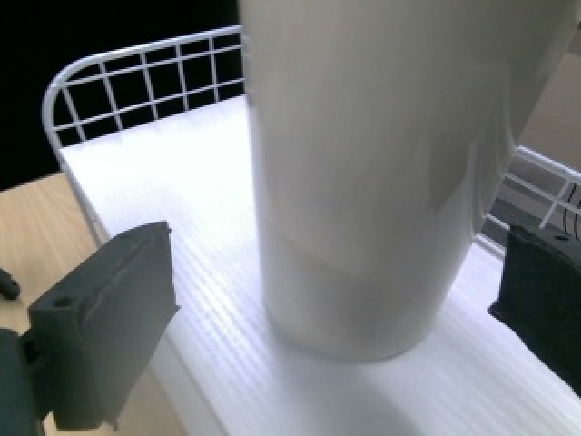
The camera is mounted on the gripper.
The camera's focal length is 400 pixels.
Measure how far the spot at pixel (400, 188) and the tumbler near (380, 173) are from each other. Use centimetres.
0.7 cm
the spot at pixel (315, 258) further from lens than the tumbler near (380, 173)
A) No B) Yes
B
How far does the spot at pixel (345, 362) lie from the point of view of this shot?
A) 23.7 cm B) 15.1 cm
B
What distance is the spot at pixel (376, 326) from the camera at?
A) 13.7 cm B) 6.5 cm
A
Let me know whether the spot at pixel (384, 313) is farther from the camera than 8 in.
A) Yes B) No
B
